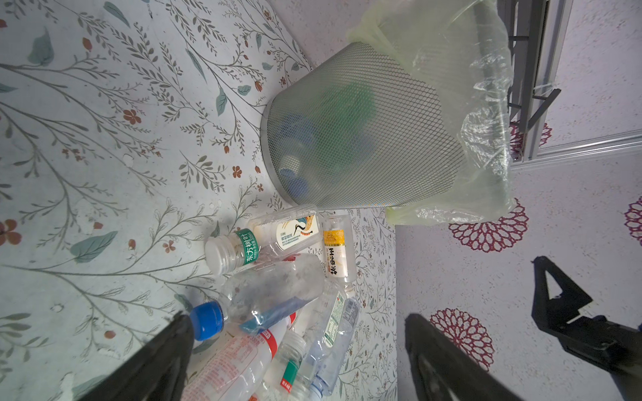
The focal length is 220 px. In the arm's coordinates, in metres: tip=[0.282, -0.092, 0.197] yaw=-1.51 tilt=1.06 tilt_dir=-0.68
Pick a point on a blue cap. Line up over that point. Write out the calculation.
Blue cap: pixel (206, 315)
Where the gripper would land: (141, 289)
Error right in the image ~ 0.047 m
Error up in the image ~ -0.024 m
Image right, in the arm's axes = (cos(yaw), sin(yaw)) = (cos(-1.51), sin(-1.51)) = (0.061, -0.998)
Image up, in the arm's axes = (-sin(yaw), cos(yaw)) = (0.998, 0.061)
Move = error right * image right + error up * image up = 0.047 * (0.061, -0.998) + (-0.024) * (0.998, 0.061) = (-0.021, -0.048) m
Goal = tip + move = (0.282, -0.092) + (-0.021, -0.048) = (0.261, -0.140) m
Distance to move = sqrt((-0.021)**2 + (-0.048)**2) = 0.052 m
Already lined up (within 0.02 m)? 0.052 >= 0.02, so no
